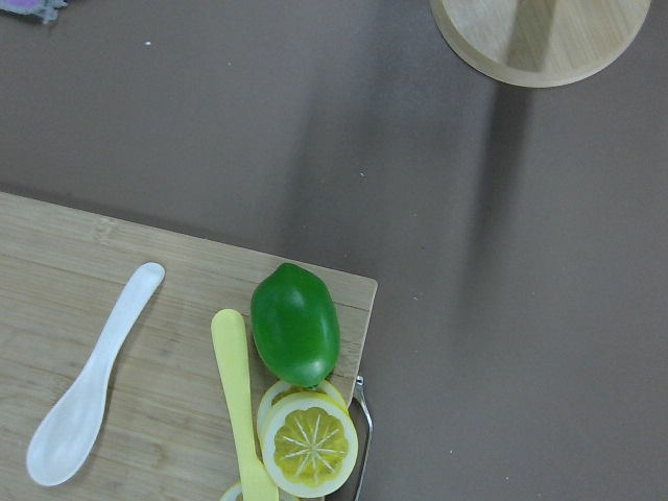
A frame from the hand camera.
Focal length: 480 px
Where in the image can you see the white spoon? -> [88, 380]
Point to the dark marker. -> No dark marker visible.
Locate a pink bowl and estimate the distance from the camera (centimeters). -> Can't see any pink bowl.
50 centimetres — is the yellow knife closer than that to the camera? Return a boolean. -> True
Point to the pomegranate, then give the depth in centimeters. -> Not visible.
